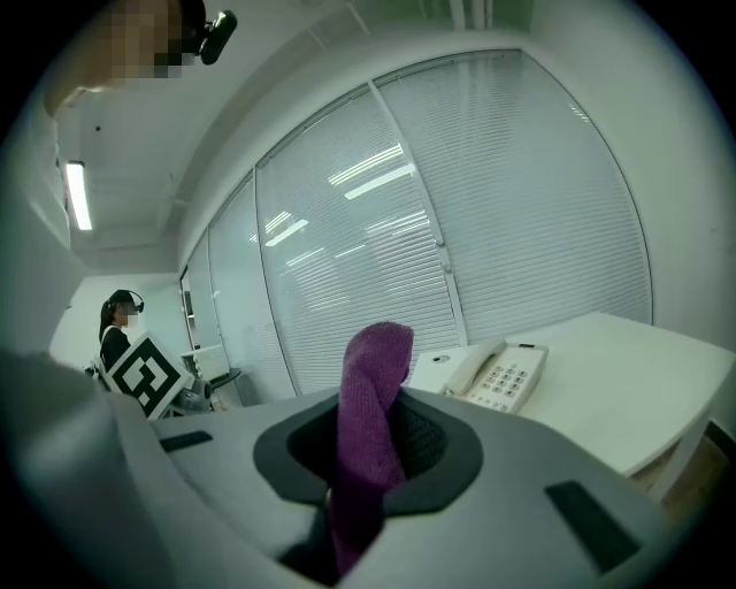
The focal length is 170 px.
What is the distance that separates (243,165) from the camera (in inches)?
45.86

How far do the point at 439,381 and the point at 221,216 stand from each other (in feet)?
7.464

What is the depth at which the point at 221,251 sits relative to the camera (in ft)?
4.580

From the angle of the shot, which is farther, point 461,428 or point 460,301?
point 460,301

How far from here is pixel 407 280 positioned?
739mm

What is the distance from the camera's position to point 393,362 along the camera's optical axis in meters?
0.088

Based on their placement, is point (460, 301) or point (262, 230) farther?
point (262, 230)

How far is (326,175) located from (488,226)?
87.6 centimetres

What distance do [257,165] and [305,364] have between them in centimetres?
162.7

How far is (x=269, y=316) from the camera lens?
43.80 inches

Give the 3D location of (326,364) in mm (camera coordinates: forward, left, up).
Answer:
(960, 253, -386)

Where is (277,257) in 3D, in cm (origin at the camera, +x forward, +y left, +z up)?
(104.5, 60.1, 26.7)

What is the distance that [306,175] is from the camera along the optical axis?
2.997 ft

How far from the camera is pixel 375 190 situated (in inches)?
29.76

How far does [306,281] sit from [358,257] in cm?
35.2

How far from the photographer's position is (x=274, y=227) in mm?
1044

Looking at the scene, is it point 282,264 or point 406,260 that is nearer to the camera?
point 406,260
